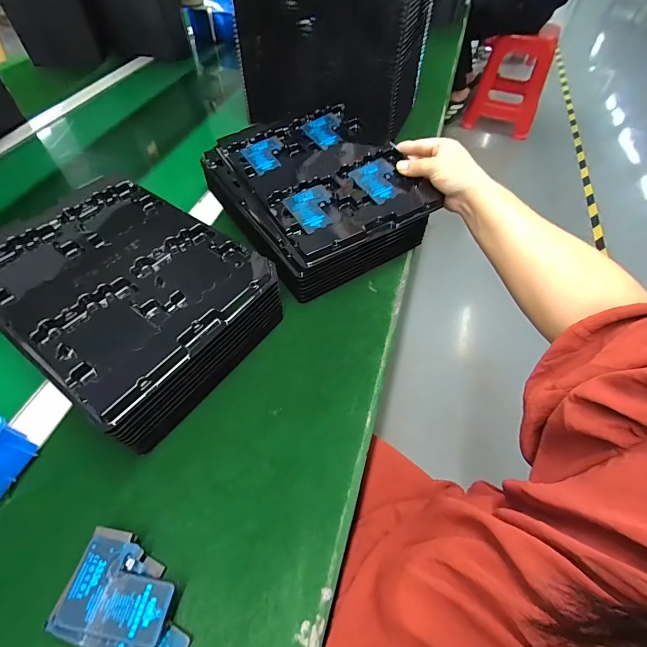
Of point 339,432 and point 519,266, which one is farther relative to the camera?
point 519,266

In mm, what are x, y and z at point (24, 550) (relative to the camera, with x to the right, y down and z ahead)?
(-240, 183, 280)

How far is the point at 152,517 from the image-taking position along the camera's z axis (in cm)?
29.9

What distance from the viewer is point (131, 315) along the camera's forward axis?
345 millimetres

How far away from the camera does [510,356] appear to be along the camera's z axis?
1138 millimetres

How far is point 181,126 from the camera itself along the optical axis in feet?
3.233

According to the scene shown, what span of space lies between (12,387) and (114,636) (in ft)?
1.069

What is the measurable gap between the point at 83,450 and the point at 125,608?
146 millimetres

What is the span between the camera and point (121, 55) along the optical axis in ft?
2.976

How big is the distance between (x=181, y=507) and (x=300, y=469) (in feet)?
0.352

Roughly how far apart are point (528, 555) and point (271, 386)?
0.820ft

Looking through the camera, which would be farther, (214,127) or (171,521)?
(214,127)

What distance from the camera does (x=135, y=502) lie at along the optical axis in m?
0.306

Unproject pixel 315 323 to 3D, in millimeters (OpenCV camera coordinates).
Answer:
(-9, 0, 417)

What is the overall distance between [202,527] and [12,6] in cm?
116.5

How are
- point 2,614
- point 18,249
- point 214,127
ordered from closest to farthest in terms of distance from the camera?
point 2,614 < point 18,249 < point 214,127

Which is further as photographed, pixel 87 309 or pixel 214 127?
pixel 214 127

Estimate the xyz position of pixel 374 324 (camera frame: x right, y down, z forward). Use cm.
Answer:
(6.1, 0.2, 41.7)

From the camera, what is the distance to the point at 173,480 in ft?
1.039

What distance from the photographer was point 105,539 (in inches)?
10.48

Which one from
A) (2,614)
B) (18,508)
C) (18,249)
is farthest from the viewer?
(18,249)

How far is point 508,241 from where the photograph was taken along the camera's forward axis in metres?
0.395

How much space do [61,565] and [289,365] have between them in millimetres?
248
